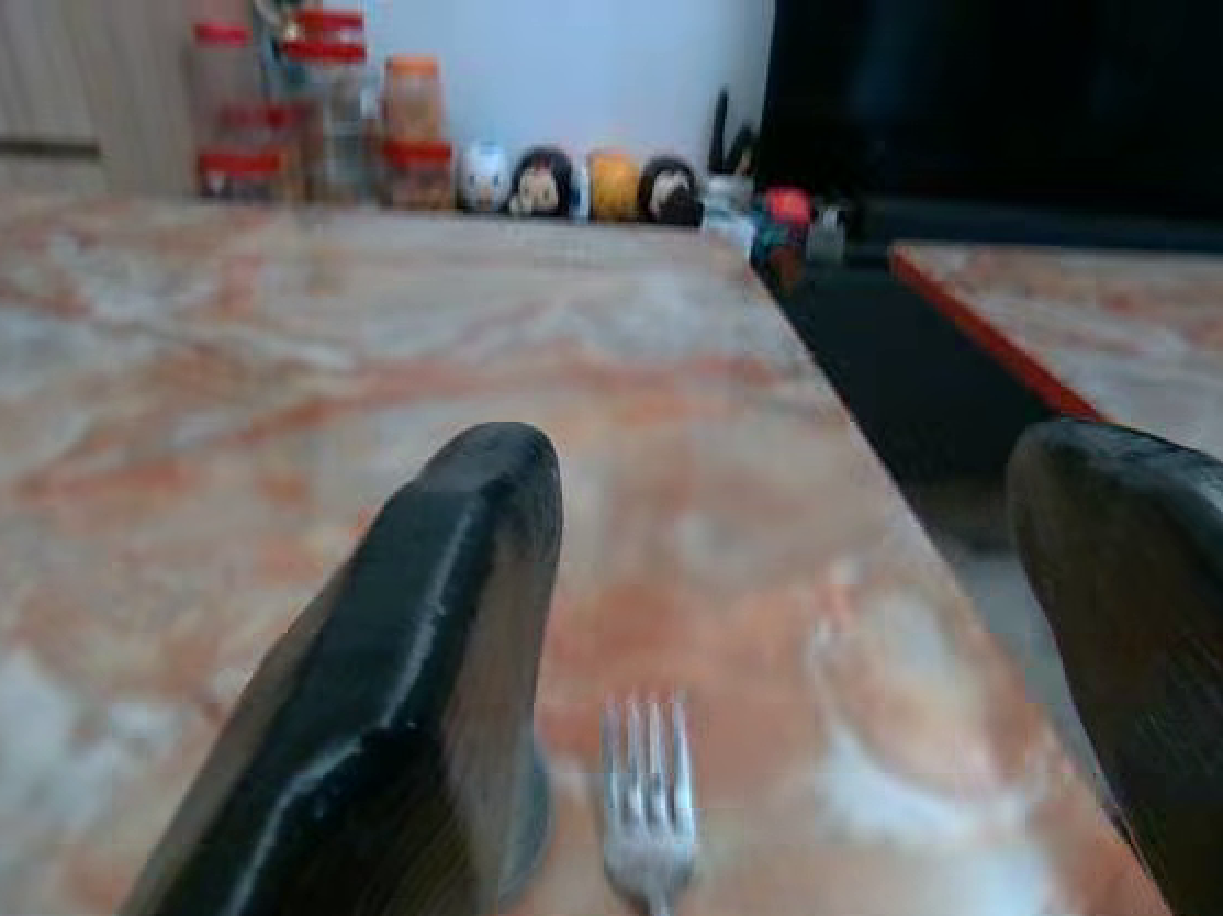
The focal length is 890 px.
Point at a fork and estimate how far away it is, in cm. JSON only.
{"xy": [653, 824], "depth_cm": 22.5}
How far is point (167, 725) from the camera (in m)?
0.24
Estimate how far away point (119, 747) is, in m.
0.23
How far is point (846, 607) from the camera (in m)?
0.32
